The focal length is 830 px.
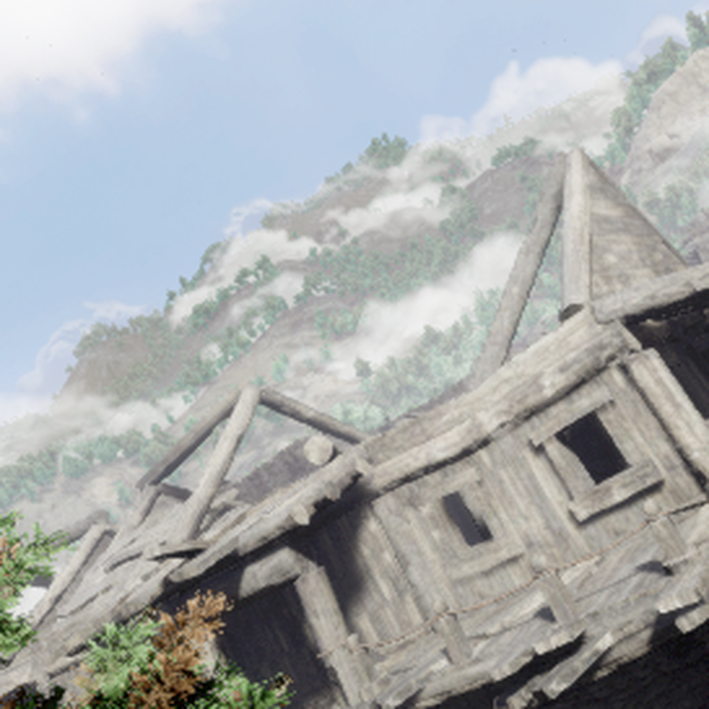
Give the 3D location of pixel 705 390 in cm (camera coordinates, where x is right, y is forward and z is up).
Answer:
(553, 1223, -56)

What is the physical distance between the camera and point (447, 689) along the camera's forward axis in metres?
9.71

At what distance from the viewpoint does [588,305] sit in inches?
429

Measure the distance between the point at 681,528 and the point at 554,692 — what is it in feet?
9.72

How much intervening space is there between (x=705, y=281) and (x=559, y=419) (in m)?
2.69

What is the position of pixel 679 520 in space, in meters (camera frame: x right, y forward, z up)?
(4.26, 10.17, -2.16)

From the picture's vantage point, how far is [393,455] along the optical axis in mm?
12847

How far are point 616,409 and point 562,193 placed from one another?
559 cm

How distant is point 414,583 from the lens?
41.2ft

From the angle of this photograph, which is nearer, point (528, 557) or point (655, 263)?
point (528, 557)

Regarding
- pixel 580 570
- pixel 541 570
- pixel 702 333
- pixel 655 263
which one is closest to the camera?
pixel 541 570

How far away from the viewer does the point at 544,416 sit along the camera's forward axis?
11291 mm

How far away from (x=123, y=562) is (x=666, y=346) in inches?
471

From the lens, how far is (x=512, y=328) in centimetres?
1450

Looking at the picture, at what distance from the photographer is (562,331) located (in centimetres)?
1101

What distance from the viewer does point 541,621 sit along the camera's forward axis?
30.7 ft

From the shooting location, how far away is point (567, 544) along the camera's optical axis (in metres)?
11.2

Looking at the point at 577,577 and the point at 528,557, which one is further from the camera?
the point at 528,557

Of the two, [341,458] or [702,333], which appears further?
[702,333]

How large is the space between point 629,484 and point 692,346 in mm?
3453

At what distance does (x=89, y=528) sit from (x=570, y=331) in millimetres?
17302

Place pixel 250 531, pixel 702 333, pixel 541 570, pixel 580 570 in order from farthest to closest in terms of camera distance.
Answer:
1. pixel 702 333
2. pixel 250 531
3. pixel 580 570
4. pixel 541 570

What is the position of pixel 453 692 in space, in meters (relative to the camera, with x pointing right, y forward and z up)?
(1.23, 9.67, -4.03)
